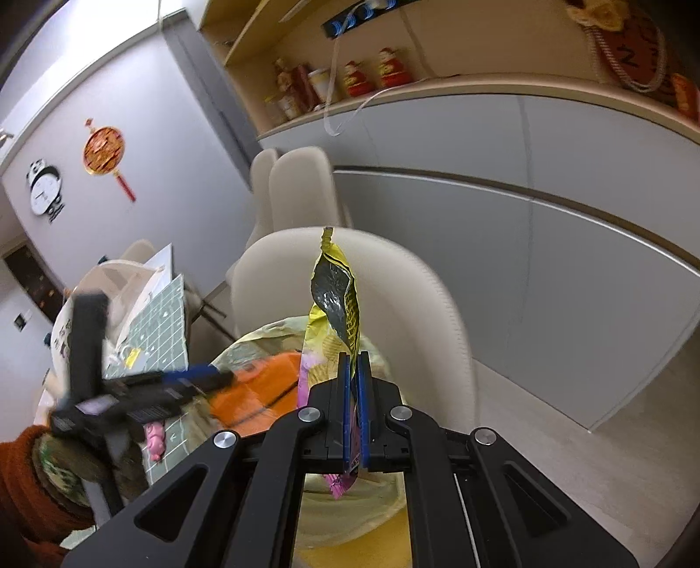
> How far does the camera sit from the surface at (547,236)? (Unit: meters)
0.409
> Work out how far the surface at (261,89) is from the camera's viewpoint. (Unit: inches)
39.9
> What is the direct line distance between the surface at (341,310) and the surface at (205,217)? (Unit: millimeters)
2223
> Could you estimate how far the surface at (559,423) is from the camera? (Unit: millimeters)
685
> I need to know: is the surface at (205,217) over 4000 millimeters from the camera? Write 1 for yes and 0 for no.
0
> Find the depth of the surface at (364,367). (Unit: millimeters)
107
